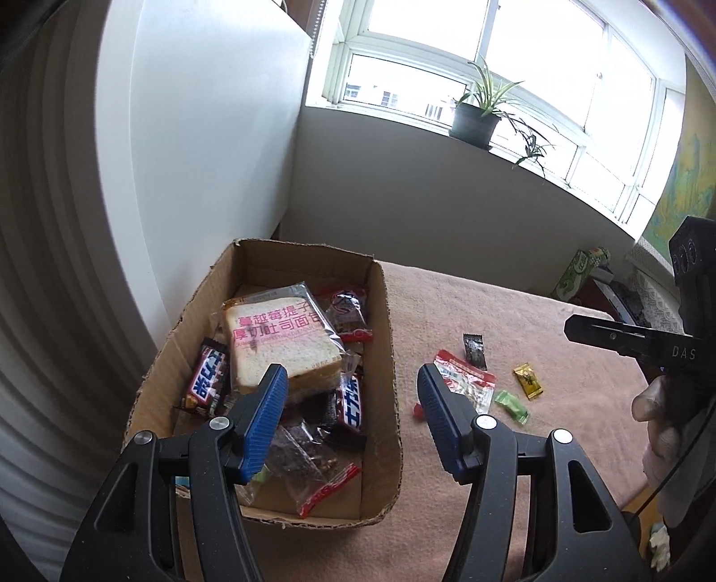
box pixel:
(381, 314)
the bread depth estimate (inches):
8.0
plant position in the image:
(488, 97)
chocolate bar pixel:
(208, 378)
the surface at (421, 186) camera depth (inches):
29.3
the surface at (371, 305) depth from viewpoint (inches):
11.3
